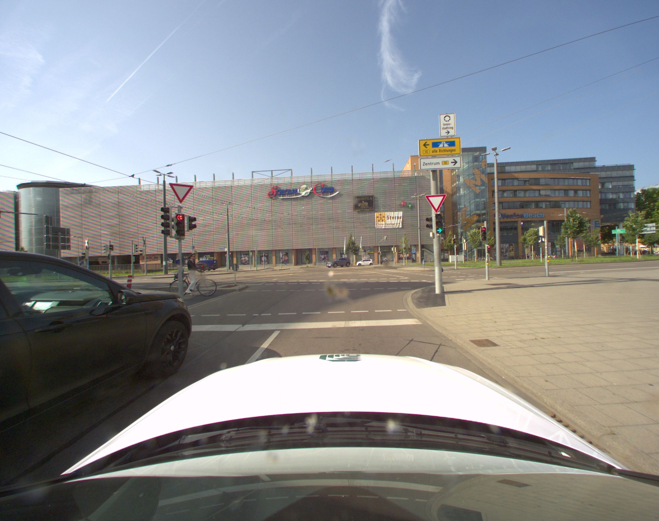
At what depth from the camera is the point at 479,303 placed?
7.28 meters

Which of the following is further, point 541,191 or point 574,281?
point 541,191

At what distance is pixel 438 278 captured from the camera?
53.6 feet

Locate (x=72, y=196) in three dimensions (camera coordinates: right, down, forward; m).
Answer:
(-73.02, -18.06, 73.57)

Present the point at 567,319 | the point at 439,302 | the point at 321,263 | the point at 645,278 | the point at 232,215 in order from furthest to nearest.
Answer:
the point at 232,215 → the point at 321,263 → the point at 645,278 → the point at 439,302 → the point at 567,319

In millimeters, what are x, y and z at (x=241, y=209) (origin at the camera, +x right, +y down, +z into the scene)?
(-23288, -13451, 67160)

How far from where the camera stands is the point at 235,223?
67307 mm

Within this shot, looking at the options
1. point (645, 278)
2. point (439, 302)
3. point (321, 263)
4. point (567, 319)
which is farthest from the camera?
point (321, 263)

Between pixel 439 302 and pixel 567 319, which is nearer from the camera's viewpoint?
pixel 567 319

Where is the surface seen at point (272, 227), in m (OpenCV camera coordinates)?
(-15.01, -8.46, 66.47)

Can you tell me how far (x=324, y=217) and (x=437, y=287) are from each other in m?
55.3

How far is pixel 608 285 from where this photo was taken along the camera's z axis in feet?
30.2

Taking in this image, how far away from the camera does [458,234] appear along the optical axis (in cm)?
6784

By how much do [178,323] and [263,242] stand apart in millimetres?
65141

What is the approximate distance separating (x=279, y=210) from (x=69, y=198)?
200 feet

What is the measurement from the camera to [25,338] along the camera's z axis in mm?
1919

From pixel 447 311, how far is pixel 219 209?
7030 cm

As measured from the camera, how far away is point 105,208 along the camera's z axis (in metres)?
70.8

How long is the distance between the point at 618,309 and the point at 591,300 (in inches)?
56.9

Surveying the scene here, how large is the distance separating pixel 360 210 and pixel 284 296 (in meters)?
56.8

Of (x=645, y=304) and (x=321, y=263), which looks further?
(x=321, y=263)

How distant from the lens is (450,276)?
17750mm

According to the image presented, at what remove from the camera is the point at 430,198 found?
33.1 ft
